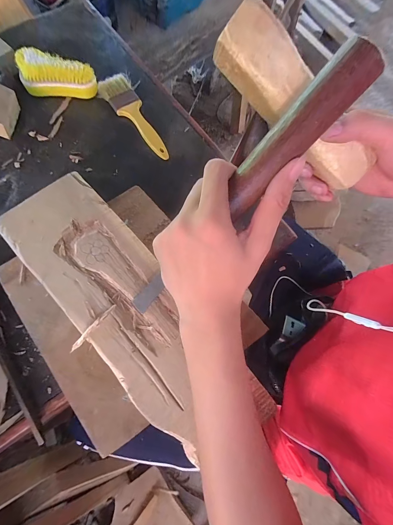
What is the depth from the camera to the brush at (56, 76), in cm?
40.9
